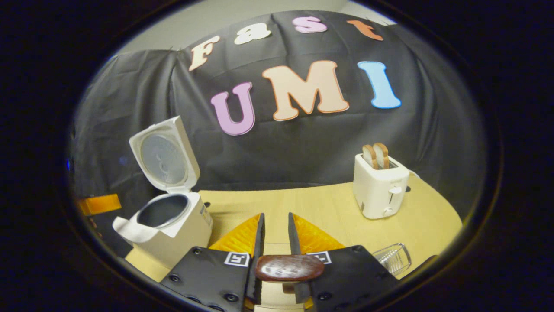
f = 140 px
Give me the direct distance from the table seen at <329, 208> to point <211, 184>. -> About 656 mm.
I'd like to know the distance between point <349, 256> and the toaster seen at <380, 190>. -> About 331 mm.
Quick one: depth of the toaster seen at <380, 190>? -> About 285 mm.
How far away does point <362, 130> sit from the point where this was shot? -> About 549 mm.
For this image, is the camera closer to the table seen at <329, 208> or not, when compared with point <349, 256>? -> No.
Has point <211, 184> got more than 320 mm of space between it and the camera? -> Yes.
